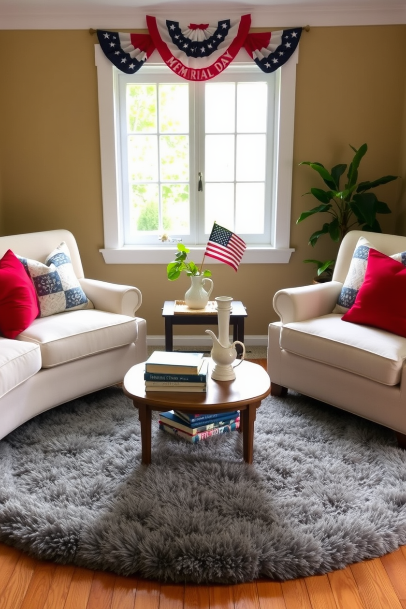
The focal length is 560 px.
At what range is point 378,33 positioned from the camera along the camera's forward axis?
12.3ft

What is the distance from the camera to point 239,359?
2.70 meters

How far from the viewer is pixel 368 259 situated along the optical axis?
122 inches

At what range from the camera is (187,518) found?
2.07m

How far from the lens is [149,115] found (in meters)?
3.97

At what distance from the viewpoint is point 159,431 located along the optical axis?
2.78 m

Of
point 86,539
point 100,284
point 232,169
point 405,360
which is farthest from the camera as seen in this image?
point 232,169

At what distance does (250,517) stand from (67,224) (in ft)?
8.64

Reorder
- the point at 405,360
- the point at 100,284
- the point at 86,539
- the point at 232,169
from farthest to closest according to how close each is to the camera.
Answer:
the point at 232,169 > the point at 100,284 > the point at 405,360 > the point at 86,539

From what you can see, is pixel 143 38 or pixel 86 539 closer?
pixel 86 539

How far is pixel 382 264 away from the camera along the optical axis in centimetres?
300

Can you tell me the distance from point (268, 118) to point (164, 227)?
3.56ft

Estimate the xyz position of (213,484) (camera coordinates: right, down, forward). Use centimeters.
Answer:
(4, 73, 229)

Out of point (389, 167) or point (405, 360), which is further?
point (389, 167)

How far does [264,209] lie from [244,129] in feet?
1.93

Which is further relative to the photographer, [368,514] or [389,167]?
[389,167]

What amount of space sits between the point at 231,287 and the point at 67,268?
1303 mm

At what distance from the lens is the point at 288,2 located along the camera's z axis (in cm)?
359

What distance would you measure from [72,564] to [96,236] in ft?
8.34

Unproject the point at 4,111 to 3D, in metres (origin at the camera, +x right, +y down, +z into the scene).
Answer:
(-1.39, -1.35, 3.87)

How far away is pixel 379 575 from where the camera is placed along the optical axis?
1.92m

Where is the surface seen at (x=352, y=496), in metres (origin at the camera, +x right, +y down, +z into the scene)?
(0.59, 0.76, 2.25)

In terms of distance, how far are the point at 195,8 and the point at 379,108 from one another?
1.42 meters
